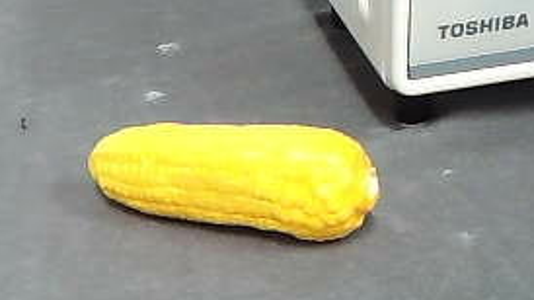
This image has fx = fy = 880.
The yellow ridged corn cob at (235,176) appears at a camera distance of 35.6 cm.
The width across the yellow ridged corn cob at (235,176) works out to 4.3 cm.
